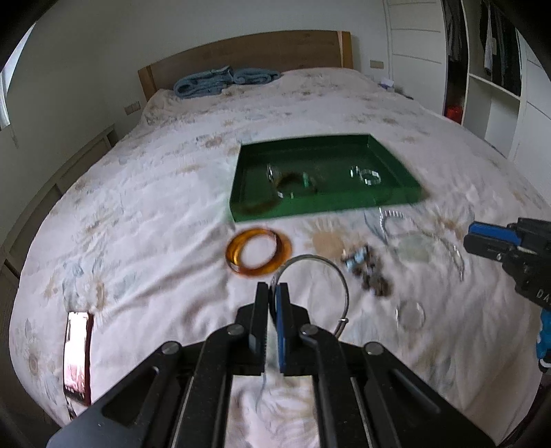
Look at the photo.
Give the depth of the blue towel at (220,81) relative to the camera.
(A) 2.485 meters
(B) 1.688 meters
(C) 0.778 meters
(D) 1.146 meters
D
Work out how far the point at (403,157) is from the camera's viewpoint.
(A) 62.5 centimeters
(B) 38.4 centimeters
B
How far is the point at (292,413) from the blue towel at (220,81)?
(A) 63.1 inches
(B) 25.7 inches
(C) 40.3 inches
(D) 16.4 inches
A
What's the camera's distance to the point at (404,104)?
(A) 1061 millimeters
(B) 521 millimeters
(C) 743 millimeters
C
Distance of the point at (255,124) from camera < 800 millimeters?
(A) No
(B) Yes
B
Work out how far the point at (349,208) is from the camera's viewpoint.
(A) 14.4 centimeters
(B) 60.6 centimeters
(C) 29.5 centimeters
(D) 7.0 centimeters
C
